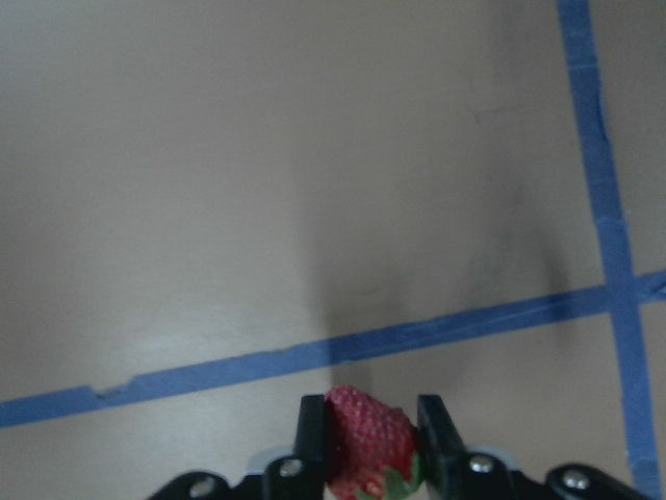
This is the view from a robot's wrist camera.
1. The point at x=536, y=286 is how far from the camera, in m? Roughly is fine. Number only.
0.17
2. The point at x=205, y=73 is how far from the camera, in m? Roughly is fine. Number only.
0.16
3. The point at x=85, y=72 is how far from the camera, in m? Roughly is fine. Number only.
0.16
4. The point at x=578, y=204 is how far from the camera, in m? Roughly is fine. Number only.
0.16
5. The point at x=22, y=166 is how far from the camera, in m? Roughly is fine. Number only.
0.17
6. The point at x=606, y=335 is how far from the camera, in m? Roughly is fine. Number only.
0.17
